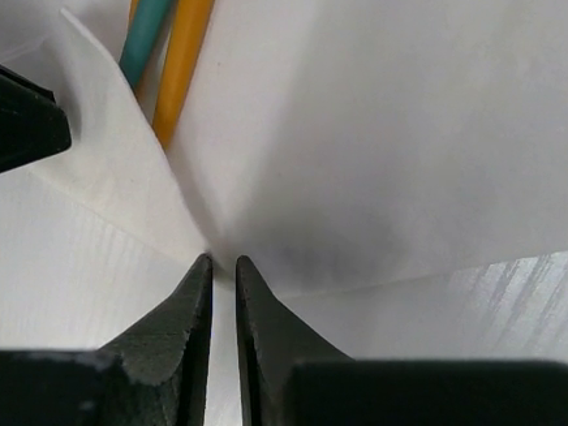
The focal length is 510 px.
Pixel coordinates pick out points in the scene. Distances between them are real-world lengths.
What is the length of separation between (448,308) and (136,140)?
100 mm

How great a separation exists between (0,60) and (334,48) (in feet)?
0.35

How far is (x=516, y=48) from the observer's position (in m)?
0.12

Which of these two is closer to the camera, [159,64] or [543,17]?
[543,17]

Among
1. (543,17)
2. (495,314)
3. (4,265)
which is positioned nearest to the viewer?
(543,17)

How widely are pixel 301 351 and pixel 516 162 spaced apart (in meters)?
0.08

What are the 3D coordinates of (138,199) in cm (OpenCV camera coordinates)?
(-4.5, -0.4, 15.5)

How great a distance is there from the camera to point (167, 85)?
13.7cm

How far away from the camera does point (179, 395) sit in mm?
67

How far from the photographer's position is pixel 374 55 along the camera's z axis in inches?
5.04

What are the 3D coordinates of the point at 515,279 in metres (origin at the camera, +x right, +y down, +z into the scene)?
(0.058, 0.017, 0.134)

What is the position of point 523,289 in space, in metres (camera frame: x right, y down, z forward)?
(0.060, 0.019, 0.135)

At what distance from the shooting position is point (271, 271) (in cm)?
15.0

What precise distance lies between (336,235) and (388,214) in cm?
1.5

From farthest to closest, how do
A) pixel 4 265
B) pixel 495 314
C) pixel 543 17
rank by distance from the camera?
pixel 4 265 > pixel 495 314 > pixel 543 17

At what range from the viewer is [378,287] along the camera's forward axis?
14.4cm

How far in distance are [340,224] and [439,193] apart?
0.03 m

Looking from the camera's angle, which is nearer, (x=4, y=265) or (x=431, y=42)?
(x=431, y=42)

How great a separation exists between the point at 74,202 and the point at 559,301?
0.465 ft

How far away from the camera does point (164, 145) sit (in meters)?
0.14

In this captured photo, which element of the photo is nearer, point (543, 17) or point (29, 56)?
point (543, 17)

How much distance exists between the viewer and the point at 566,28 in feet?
0.39

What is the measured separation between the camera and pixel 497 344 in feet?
0.46
